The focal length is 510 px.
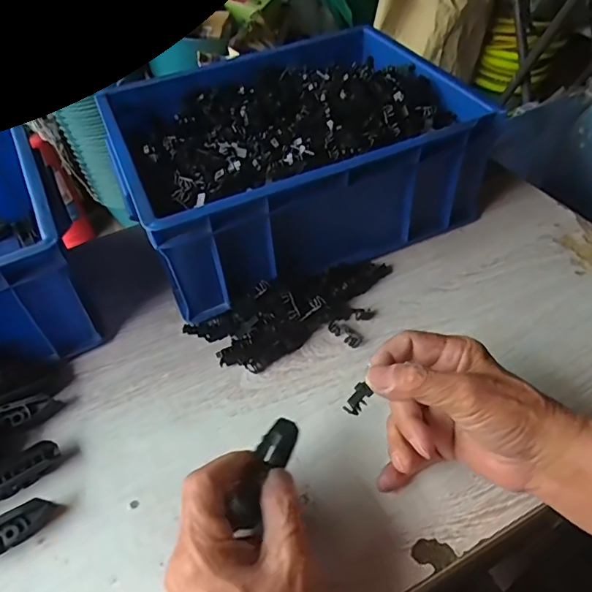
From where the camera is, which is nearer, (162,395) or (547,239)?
(162,395)

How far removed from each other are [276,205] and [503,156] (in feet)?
1.822

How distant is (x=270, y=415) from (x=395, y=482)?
0.370ft

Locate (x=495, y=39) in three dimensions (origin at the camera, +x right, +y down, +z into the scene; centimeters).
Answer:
(62.7, -80.9, 159.3)

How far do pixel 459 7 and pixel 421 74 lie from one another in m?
1.158

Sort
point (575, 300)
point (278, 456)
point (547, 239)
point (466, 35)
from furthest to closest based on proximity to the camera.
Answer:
1. point (466, 35)
2. point (547, 239)
3. point (575, 300)
4. point (278, 456)

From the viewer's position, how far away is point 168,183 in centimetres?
44.5

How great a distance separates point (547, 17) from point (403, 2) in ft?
1.406

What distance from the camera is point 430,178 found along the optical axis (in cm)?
47.6

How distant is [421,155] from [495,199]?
6.51 inches

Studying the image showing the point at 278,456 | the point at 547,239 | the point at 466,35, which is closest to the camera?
the point at 278,456

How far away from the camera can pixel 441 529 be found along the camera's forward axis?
34.1 centimetres

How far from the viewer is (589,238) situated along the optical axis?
1.685 ft

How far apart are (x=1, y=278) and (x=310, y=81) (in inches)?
14.12

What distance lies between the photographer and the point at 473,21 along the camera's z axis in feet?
4.962

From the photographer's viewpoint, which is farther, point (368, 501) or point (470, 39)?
point (470, 39)

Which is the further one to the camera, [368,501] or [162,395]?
[162,395]

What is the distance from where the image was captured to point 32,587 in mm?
334

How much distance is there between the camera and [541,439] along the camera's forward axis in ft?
0.987

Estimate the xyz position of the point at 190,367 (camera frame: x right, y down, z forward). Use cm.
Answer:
(-9.3, 6.3, 44.6)

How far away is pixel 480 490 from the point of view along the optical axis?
1.163 ft

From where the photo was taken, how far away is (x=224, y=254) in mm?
428

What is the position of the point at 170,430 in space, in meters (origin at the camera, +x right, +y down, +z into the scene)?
(-0.100, 0.107, 0.404)
